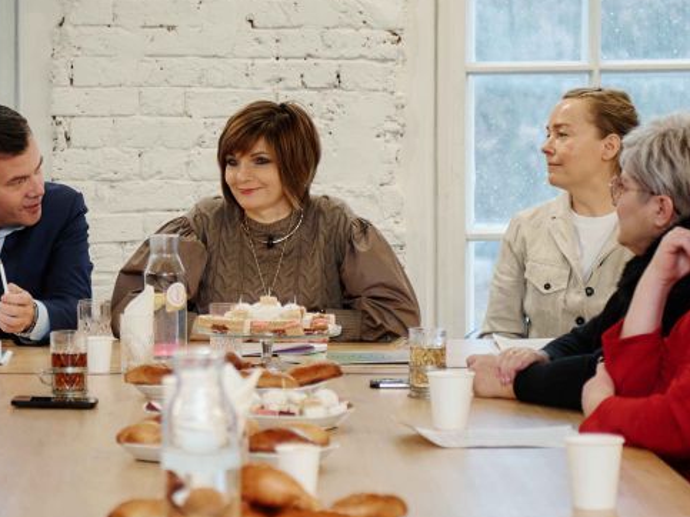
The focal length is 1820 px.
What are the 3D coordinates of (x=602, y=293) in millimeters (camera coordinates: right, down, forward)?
(714, 98, 5157)

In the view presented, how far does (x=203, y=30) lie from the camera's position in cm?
559

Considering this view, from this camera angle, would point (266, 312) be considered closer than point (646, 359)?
No

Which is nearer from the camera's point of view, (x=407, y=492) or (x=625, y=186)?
(x=407, y=492)

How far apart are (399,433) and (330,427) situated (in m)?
0.12

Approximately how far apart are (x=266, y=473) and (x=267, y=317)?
2.12 meters

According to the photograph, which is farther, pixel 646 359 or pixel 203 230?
pixel 203 230

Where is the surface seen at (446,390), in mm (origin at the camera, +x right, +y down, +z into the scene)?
(165, 216, 2998)

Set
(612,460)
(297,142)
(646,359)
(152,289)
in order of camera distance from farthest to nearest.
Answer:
1. (297,142)
2. (152,289)
3. (646,359)
4. (612,460)

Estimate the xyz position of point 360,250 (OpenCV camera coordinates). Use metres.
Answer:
(0.04, -0.02, 4.85)

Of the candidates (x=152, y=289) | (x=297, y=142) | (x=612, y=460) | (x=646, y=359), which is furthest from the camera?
(x=297, y=142)

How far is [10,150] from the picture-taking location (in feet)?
15.4

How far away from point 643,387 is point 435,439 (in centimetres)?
59

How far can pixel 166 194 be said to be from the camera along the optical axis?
18.4ft

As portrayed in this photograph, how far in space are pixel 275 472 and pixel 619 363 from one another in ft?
4.61

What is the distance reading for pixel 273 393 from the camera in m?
3.07

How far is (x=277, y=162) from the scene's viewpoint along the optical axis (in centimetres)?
484

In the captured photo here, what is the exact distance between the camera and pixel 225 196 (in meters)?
4.95

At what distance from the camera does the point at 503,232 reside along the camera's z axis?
5856 mm

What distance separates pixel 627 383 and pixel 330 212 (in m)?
1.74

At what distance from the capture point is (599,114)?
5.26 metres

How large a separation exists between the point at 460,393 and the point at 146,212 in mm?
2724

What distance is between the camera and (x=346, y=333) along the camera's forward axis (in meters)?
4.78
